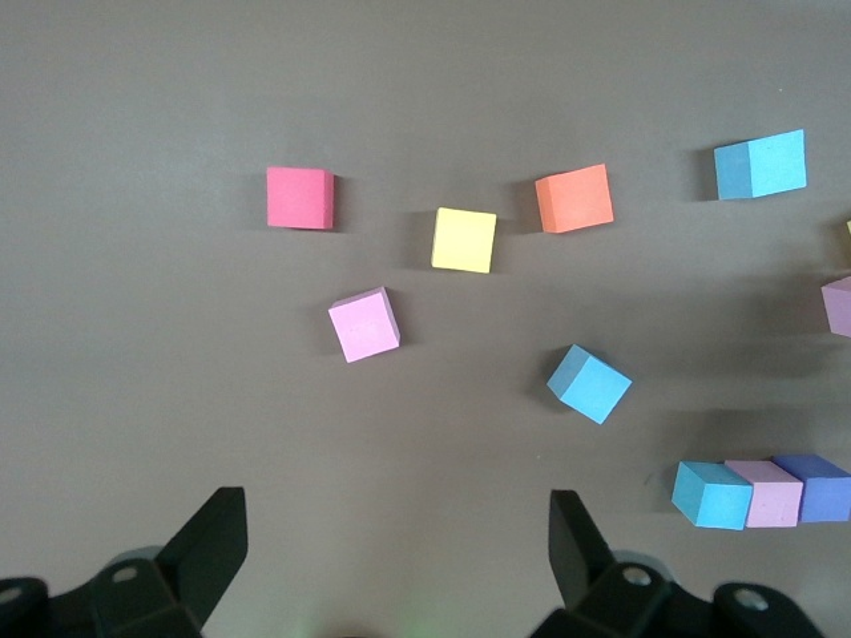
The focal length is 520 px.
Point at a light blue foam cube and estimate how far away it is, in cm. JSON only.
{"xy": [713, 497], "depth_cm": 61.6}
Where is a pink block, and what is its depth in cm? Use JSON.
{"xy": [299, 193], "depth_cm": 52.8}
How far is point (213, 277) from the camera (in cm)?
60.0
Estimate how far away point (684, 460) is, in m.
0.671
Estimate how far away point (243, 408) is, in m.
0.633
